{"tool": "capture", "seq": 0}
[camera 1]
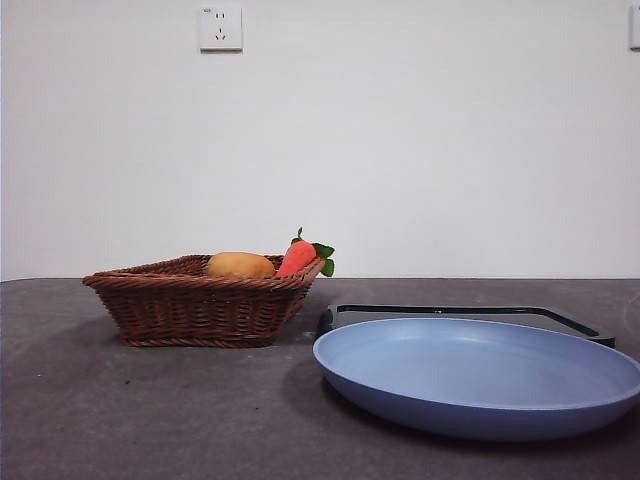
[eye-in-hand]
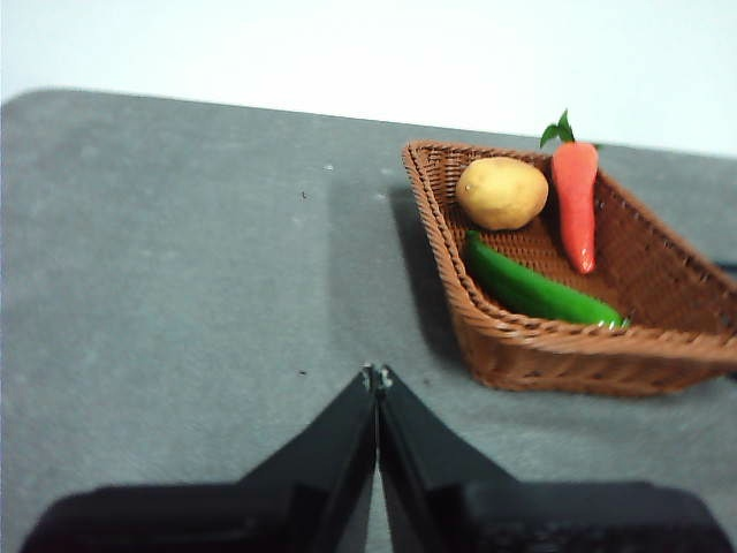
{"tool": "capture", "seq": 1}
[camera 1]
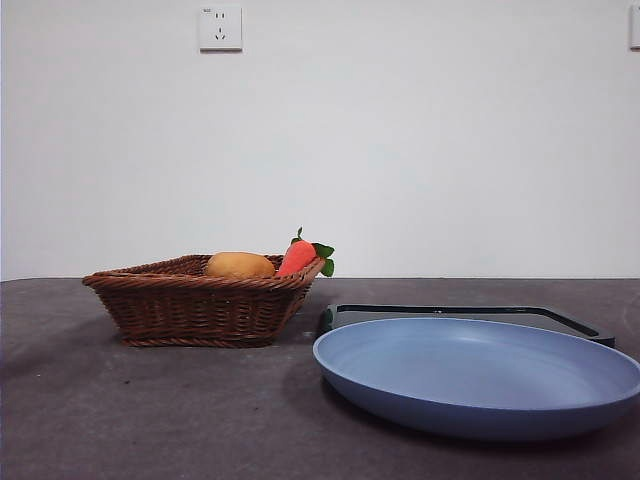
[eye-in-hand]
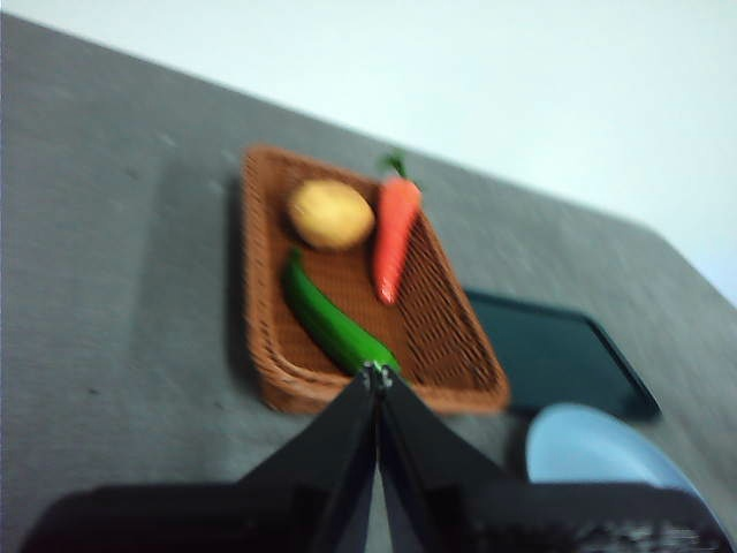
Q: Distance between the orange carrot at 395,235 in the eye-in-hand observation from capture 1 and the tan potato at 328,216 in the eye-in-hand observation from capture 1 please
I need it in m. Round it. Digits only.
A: 0.08
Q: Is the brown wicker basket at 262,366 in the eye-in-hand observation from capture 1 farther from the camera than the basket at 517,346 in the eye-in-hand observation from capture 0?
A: yes
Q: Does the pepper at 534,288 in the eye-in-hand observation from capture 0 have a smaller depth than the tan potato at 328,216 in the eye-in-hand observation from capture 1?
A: yes
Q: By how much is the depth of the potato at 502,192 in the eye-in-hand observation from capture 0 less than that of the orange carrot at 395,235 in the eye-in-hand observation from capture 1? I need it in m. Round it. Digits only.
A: 0.08
